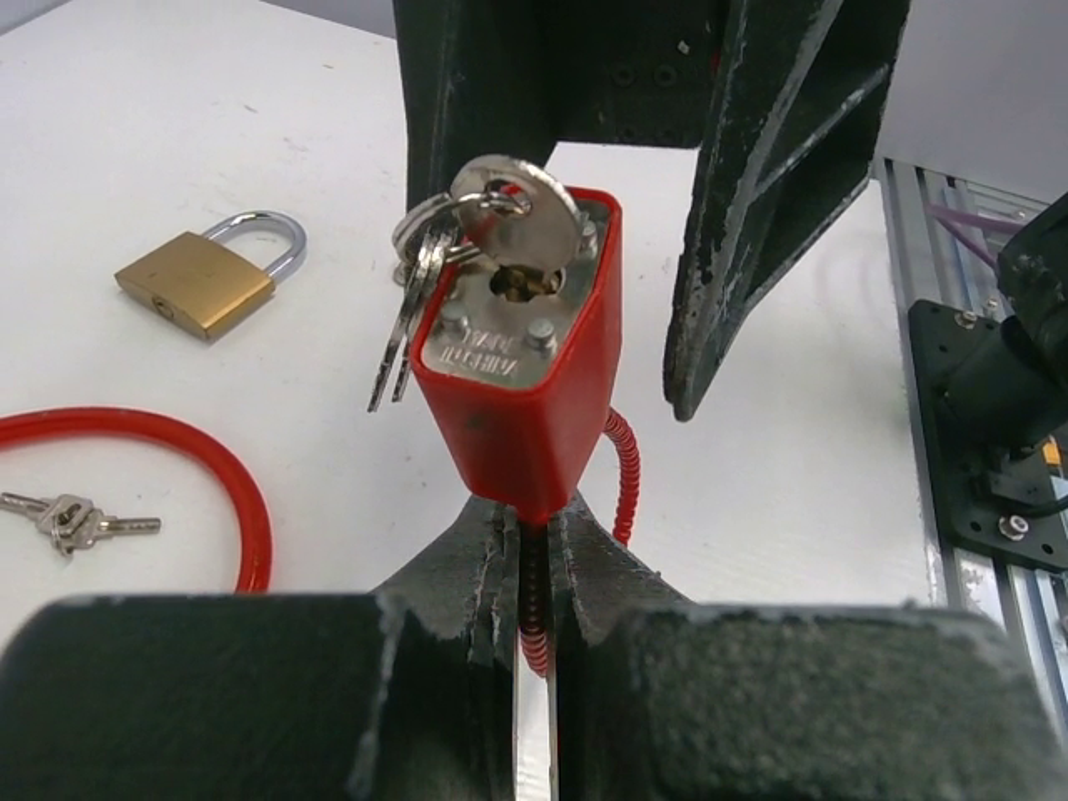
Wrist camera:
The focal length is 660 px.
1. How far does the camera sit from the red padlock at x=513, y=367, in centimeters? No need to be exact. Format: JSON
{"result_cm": 7}
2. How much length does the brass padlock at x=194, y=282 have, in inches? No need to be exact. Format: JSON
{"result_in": 4}
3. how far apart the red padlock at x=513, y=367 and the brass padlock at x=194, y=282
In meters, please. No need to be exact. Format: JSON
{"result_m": 0.34}
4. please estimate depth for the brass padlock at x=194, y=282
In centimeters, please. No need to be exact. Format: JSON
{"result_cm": 35}
